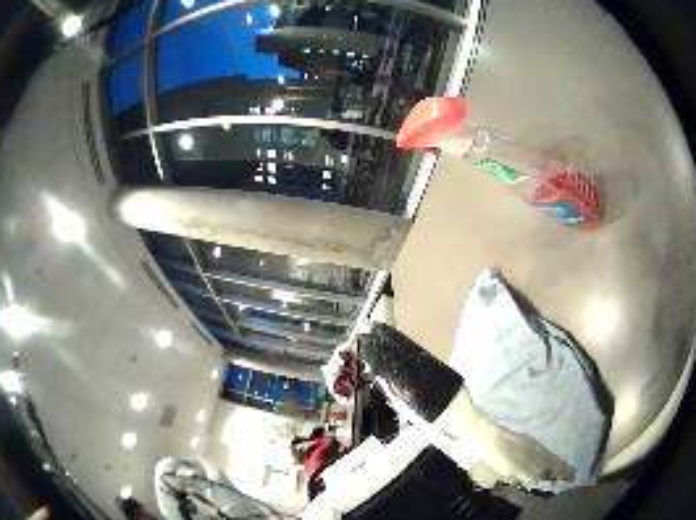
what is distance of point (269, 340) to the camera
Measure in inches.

Around 215.5 in.

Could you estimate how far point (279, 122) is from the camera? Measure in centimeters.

It's roughly 160.6 cm from the lens.

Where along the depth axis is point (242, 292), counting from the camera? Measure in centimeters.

It's 410.9 cm away.

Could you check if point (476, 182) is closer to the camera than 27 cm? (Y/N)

N.

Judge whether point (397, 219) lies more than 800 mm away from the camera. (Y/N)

Y.

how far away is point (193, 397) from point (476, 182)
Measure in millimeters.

Roughly 6866 mm.

